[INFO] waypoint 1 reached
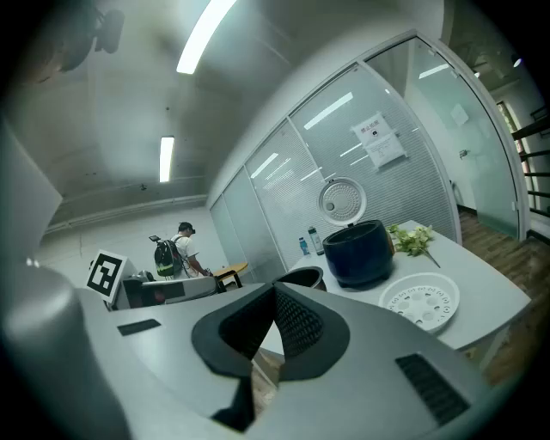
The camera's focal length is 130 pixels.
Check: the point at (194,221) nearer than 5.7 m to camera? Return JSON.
{"result": true}
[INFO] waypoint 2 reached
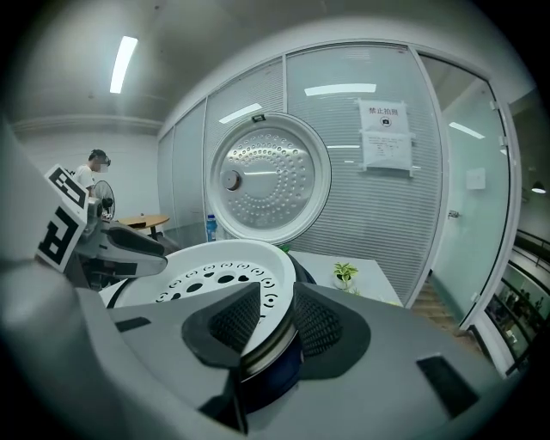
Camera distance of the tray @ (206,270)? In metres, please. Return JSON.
{"result_m": 0.19}
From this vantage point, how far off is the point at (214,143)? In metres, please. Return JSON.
{"result_m": 1.25}
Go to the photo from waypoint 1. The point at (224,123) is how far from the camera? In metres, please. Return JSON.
{"result_m": 2.19}
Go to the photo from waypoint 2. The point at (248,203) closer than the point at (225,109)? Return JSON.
{"result": true}
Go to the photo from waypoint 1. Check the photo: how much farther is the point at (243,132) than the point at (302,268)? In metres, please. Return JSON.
{"result_m": 1.47}
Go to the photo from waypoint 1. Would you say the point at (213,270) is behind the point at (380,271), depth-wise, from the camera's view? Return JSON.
{"result": true}
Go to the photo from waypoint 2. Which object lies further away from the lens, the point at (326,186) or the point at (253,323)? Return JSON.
{"result": "point at (326,186)"}
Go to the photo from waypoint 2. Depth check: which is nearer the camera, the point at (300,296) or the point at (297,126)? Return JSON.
{"result": "point at (300,296)"}
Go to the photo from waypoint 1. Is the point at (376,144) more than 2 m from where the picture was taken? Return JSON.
{"result": false}
